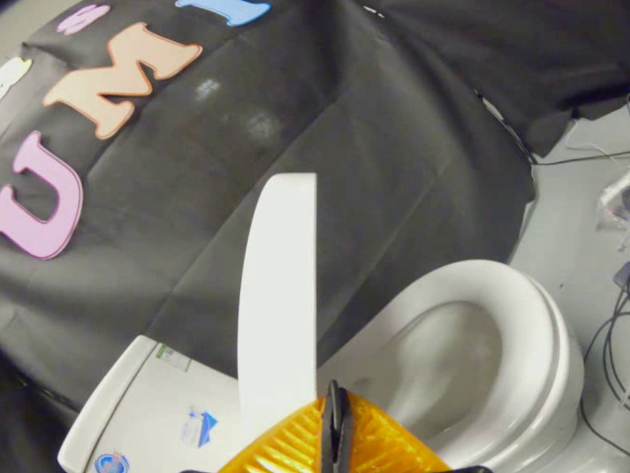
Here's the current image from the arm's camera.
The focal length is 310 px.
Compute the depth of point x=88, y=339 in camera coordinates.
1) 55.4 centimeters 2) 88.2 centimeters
1
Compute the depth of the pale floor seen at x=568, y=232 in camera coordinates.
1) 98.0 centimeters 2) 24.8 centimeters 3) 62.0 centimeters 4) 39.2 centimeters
3
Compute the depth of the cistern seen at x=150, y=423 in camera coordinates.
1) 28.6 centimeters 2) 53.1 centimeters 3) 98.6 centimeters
1
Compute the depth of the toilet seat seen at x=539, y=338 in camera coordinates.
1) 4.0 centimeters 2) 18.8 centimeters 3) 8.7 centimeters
2
